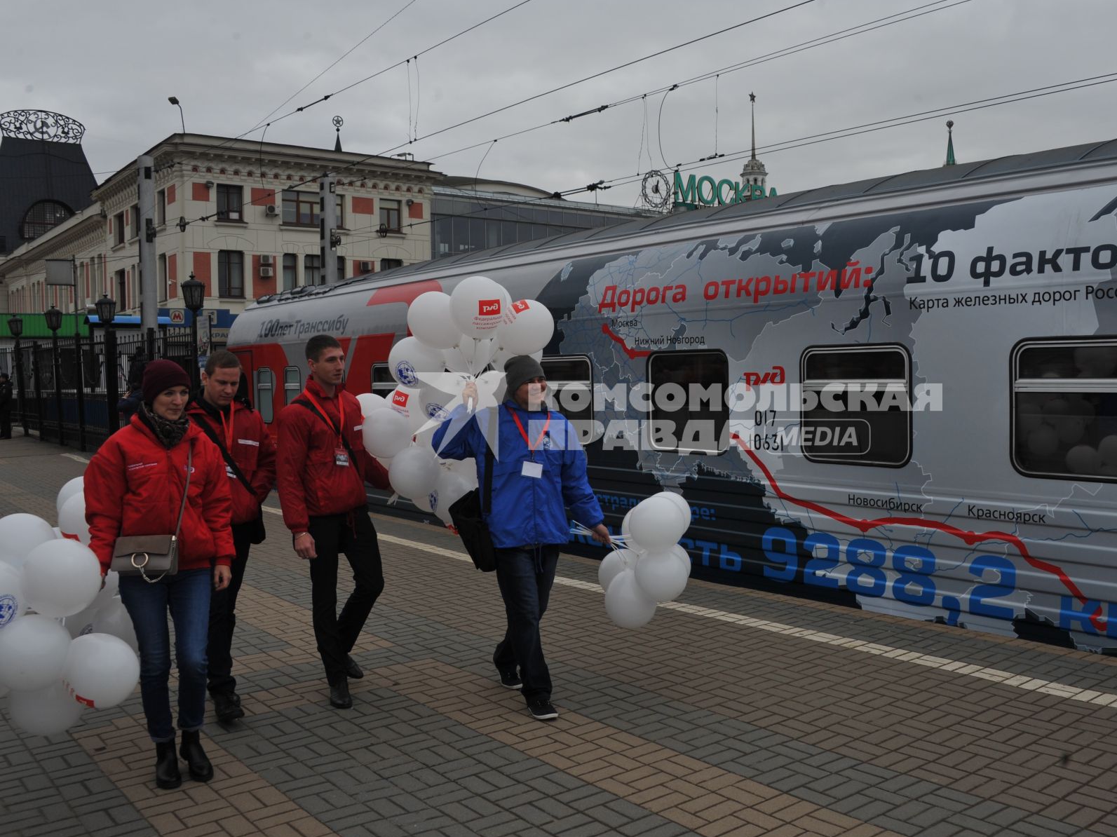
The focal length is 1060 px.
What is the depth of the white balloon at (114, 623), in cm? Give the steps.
Opposite edges: (113, 597), (134, 651)
Actual size ≈ 25.6 cm
Apparent size = √((134 − 113)² + (651 − 597)²) = 58 px
Distance = focal length × actual size ÷ apparent size = 1060 × 25.6 ÷ 58 = 467.9 cm
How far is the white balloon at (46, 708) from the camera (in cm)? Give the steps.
Opposite edges: (8, 707), (84, 707)
Actual size ≈ 31.1 cm
Apparent size = 84 − 8 = 76 px
Distance = focal length × actual size ÷ apparent size = 1060 × 31.1 ÷ 76 = 433.8 cm
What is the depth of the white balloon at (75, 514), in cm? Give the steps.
Opposite edges: (80, 491), (86, 543)
Actual size ≈ 25.2 cm
Apparent size = √((86 − 80)² + (543 − 491)²) = 52 px
Distance = focal length × actual size ÷ apparent size = 1060 × 25.2 ÷ 52 = 513.7 cm
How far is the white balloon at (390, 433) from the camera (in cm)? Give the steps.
Opposite edges: (361, 430), (413, 430)
Actual size ≈ 30.1 cm
Apparent size = 413 − 361 = 52 px
Distance = focal length × actual size ÷ apparent size = 1060 × 30.1 ÷ 52 = 613.6 cm
